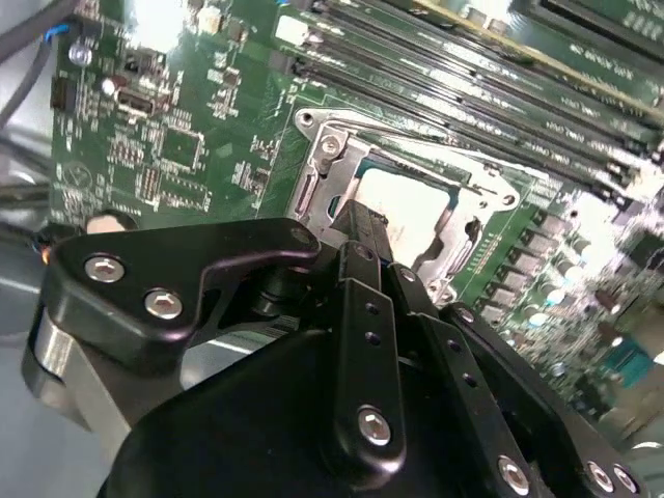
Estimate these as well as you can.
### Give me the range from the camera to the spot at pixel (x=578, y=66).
156 mm

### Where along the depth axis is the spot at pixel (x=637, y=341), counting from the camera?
202 mm

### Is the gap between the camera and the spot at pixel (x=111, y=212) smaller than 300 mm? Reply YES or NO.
YES

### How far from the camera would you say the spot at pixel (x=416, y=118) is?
165 mm

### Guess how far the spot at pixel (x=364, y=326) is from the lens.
87 mm

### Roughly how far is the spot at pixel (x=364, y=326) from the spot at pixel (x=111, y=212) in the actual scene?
148 mm

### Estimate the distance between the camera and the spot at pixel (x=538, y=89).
160 mm

